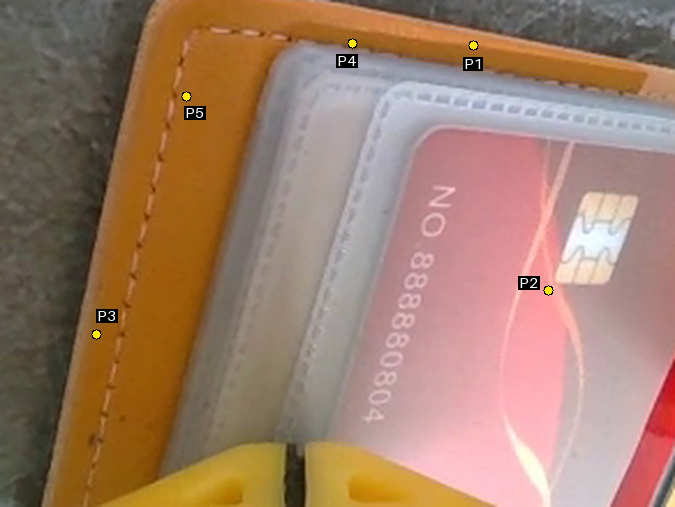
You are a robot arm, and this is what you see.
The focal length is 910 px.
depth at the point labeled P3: 0.08 m
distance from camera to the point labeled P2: 0.10 m
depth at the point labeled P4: 0.08 m
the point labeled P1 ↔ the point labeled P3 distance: 0.05 m
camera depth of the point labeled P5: 0.08 m
